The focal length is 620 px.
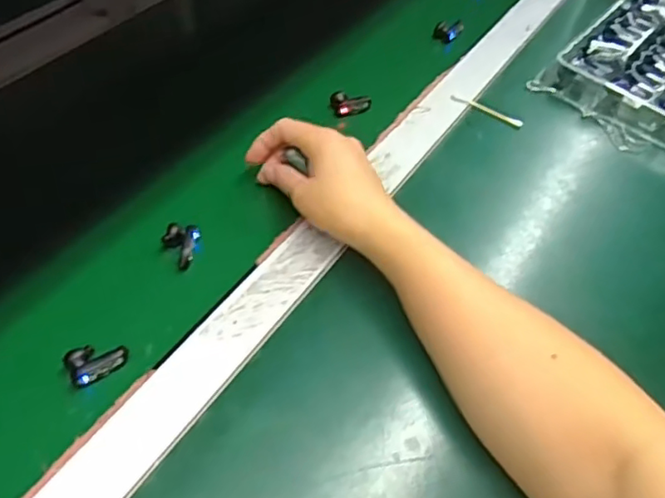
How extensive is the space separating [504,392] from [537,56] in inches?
16.06

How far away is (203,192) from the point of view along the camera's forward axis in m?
0.48

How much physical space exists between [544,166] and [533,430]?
283mm

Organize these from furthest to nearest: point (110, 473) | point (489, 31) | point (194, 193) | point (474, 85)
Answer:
1. point (489, 31)
2. point (474, 85)
3. point (194, 193)
4. point (110, 473)

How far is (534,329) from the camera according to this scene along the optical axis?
360 millimetres

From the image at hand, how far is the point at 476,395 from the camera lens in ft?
1.20

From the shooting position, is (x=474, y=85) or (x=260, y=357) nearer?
(x=260, y=357)

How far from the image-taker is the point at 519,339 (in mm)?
358

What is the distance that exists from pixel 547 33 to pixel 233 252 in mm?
434

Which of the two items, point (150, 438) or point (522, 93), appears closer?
point (150, 438)

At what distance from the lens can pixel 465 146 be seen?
0.55 metres

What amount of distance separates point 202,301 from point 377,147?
21.3cm

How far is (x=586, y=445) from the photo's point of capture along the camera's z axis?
0.32 meters

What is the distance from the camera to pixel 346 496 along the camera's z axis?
0.35 meters

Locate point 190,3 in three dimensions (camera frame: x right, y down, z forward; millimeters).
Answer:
(-282, -488, 1222)

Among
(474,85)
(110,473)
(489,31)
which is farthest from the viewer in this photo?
(489,31)

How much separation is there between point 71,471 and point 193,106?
3.661 feet

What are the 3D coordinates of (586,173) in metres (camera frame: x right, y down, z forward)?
(0.223, -0.066, 0.552)

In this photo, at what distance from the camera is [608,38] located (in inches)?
24.64

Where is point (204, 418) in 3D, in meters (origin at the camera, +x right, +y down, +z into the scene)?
(-0.078, 0.102, 0.371)

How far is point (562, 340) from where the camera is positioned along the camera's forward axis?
355 mm

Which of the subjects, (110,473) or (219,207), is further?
(219,207)

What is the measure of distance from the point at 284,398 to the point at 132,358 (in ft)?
0.34
